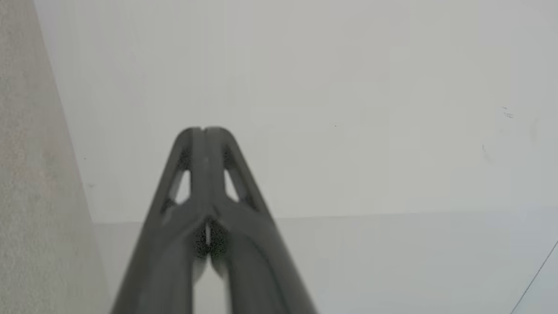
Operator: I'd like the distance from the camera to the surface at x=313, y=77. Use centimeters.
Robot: 59.5 centimeters
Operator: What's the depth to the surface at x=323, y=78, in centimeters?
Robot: 59.7 centimeters
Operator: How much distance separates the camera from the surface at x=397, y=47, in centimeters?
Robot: 57.0 centimeters
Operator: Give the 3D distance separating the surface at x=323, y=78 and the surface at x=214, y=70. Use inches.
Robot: 5.5 inches
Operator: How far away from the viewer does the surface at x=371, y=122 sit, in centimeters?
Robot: 65.1 centimeters
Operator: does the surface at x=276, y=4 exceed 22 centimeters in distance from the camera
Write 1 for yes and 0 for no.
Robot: 1
